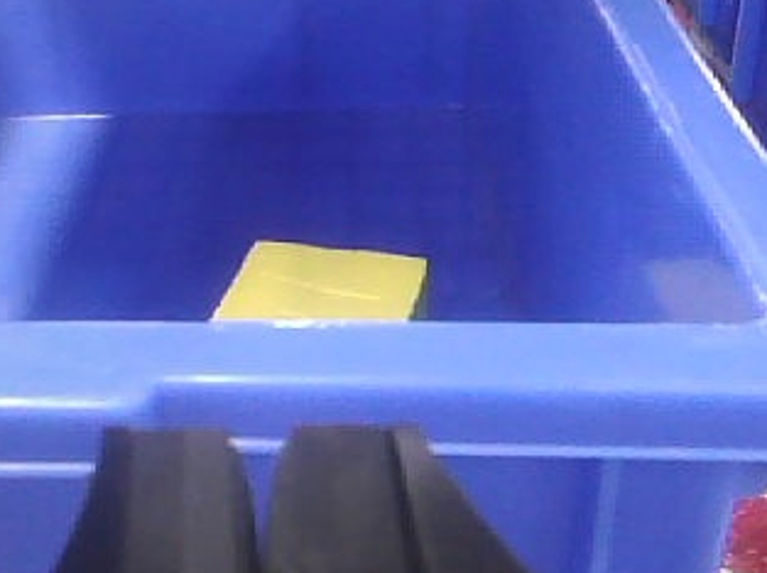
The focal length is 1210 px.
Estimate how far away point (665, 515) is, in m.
0.204
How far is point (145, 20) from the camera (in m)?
0.648
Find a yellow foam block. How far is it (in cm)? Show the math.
Pixel: (322, 280)
Endpoints: (234, 279), (424, 293)
Apparent span = sqrt((424 - 234)^2 + (293 - 279)^2) = 191 px
Actual span: about 6.4 cm
Depth = focal length * actual span / apparent span = 1210 * 6.4 / 191 = 40.5 cm
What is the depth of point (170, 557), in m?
0.089
